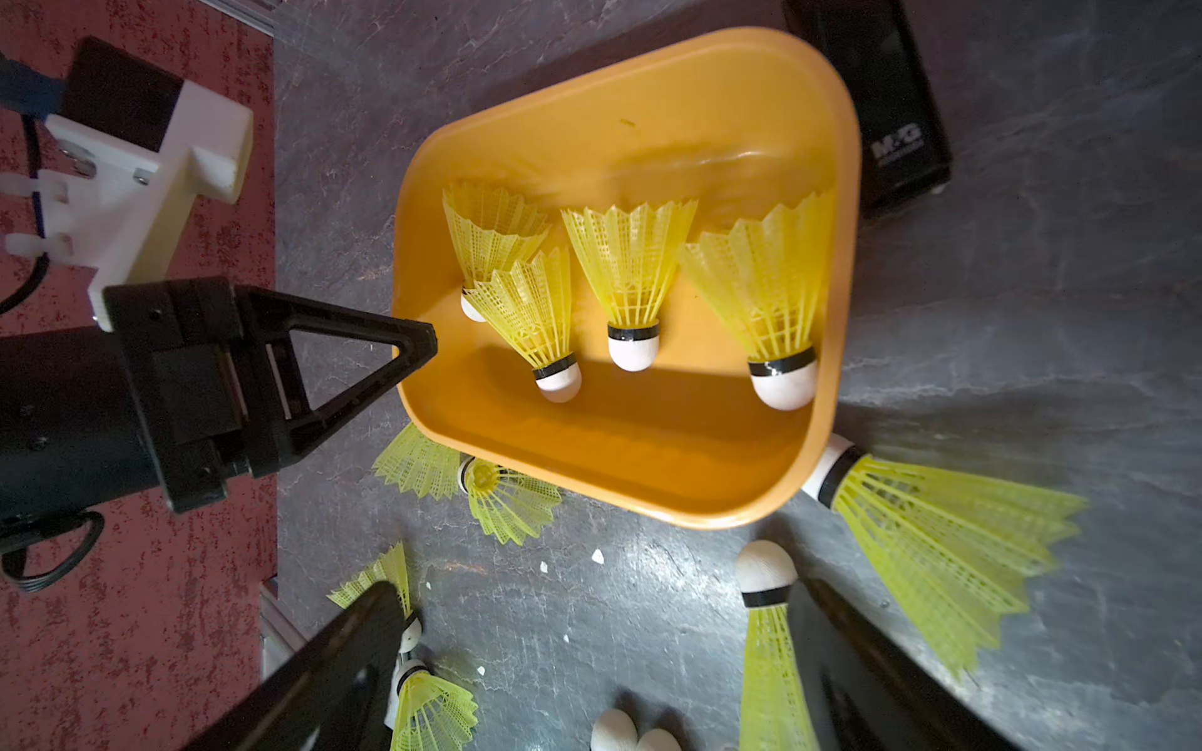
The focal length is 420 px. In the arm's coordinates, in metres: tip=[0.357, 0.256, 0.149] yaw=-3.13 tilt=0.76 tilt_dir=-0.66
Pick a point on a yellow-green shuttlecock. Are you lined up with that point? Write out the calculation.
Yellow-green shuttlecock: pixel (953, 533)
Spot straight below the gripper: (711, 518)
Offset right in the picture ≈ 0.067 m
Offset up in the picture ≈ 0.004 m
Picture right, in the arm's axes = (cos(yaw), sin(yaw)) = (cos(-3.13), sin(-3.13)) = (-1.000, -0.012)
Picture up, in the arm's axes = (-sin(yaw), cos(yaw)) = (0.012, -1.000)
Move = offset right × picture right + offset up × picture up = 0.067 × (-1.000, -0.012) + 0.004 × (0.012, -1.000) = (-0.067, -0.005) m
Goal = tip + move = (0.357, 0.256) + (-0.067, -0.005) = (0.290, 0.251) m
Distance to move = √((-0.067)² + (-0.005)²) = 0.067 m
Lined up (within 0.02 m)? 0.067 ≥ 0.02, so no
